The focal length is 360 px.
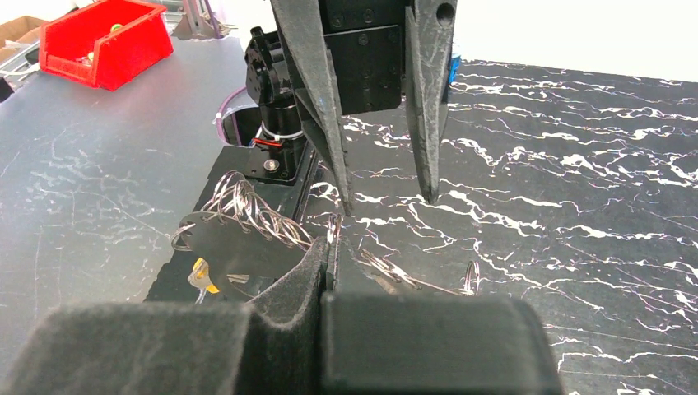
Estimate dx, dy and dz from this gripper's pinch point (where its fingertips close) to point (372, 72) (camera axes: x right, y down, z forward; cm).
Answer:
(2.0, -8.8, 4.5)

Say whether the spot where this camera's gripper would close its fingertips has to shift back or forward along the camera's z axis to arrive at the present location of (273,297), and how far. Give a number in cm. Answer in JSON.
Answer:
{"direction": "back", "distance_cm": 6.7}

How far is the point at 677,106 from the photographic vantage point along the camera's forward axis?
1.931ft

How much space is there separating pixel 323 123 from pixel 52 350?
135mm

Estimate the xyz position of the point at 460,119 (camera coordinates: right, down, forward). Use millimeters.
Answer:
(171, -126, 550)

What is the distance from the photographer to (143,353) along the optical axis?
0.031 meters

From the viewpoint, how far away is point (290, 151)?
0.479m

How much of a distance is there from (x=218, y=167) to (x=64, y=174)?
19.7cm

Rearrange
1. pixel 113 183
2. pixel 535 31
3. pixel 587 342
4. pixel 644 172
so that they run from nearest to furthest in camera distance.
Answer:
pixel 587 342 < pixel 113 183 < pixel 644 172 < pixel 535 31

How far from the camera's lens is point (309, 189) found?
17.73 inches

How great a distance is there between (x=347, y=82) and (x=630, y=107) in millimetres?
613

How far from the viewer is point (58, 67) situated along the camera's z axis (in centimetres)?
55.5

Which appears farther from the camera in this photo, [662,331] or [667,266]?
[667,266]

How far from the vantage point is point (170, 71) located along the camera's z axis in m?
0.614

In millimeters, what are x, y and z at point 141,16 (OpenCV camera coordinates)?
(-337, -299, 573)

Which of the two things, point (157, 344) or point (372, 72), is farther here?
point (372, 72)

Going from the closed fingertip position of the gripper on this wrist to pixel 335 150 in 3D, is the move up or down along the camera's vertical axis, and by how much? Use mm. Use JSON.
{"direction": "up", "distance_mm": 40}

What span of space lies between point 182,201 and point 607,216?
1.710 ft

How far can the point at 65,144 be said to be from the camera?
492 mm

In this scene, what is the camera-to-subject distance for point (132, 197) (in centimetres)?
43.2

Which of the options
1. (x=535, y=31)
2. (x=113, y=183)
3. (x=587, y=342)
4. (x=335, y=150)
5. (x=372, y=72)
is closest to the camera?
(x=335, y=150)

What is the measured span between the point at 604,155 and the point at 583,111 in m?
0.105

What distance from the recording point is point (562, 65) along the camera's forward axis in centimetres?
66.4

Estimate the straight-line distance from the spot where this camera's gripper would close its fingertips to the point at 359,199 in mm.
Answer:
293

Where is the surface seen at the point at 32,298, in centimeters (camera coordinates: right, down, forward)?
(-31.3, 9.6, 34.9)

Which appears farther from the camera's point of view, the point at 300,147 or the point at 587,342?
the point at 300,147

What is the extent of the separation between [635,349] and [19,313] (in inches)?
23.09
